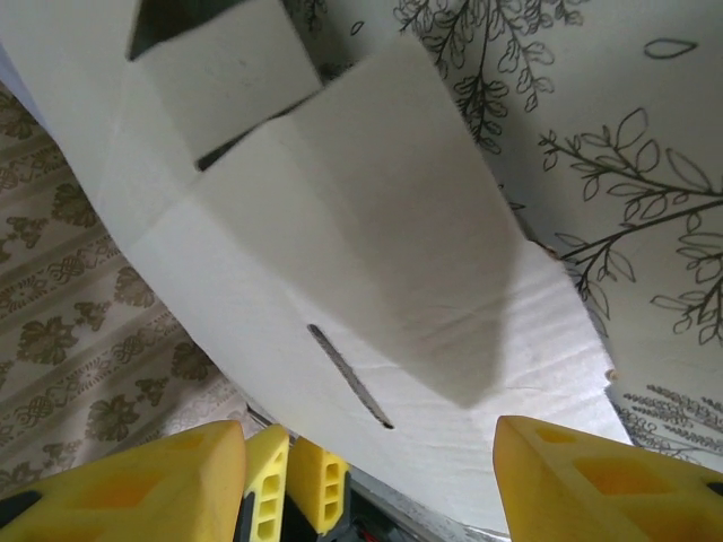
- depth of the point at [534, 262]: 86 mm
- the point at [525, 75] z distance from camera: 72 mm
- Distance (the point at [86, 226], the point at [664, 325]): 721 mm
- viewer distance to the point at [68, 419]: 605 mm
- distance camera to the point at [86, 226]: 632 mm
